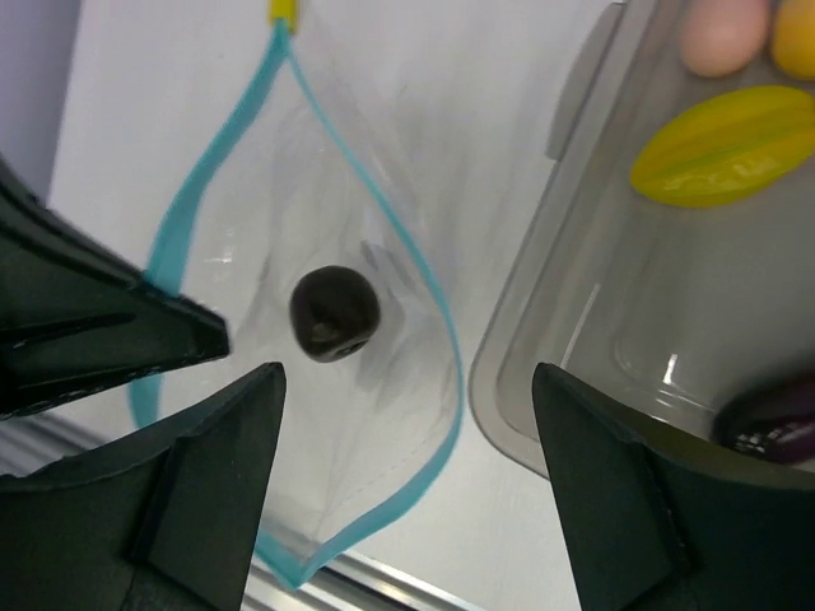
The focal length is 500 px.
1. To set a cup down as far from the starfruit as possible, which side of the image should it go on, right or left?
Left
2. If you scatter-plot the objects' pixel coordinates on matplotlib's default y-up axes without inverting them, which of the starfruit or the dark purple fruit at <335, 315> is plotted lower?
The starfruit
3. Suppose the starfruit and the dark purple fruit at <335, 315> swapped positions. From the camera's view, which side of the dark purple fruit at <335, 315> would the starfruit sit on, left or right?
Left
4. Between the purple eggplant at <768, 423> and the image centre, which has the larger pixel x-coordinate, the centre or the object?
The object
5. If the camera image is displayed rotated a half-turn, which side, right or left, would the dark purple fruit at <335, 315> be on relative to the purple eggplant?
Right
